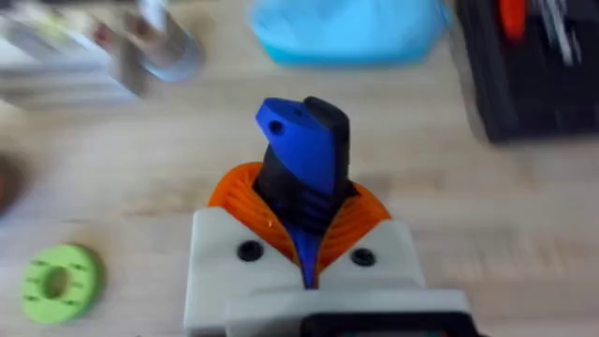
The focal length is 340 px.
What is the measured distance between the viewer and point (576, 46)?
14.70 inches

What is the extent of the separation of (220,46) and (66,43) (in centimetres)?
18.8

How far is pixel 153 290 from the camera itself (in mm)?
408

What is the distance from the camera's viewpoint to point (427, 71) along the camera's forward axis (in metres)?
0.453

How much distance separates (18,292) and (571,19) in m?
0.722

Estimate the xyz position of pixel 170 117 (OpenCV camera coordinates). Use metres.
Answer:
(-0.181, -0.063, 0.466)

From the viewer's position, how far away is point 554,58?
1.229 ft

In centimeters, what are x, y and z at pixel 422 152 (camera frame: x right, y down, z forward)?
(14.9, -1.4, 42.8)

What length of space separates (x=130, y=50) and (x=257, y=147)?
0.722 ft

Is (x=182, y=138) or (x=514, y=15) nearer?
(x=514, y=15)

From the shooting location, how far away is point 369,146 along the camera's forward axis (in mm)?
435

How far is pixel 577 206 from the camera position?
0.398 metres

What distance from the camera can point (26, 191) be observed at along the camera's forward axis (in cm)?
45.4

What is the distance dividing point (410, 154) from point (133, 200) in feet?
1.173

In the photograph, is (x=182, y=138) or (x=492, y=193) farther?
(x=182, y=138)

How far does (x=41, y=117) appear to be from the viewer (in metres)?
0.481

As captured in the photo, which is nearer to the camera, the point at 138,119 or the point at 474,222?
the point at 474,222

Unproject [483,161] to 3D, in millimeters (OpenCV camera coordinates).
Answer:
(220, -2, 419)

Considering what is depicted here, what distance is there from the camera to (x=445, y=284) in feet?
1.267

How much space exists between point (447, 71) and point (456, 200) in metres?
0.171

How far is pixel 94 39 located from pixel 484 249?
1.733 ft
